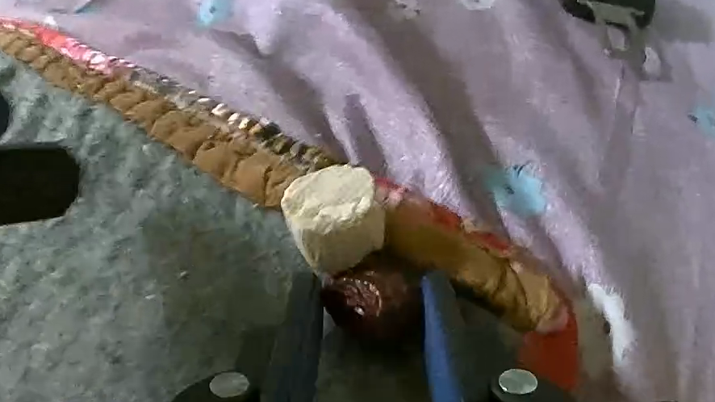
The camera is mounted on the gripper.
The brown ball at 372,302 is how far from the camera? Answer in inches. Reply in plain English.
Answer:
The brown ball at 372,302 has a depth from the camera of 4.5 inches.
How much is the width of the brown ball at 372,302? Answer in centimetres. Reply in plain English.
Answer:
The real width of the brown ball at 372,302 is roughly 2.2 centimetres.
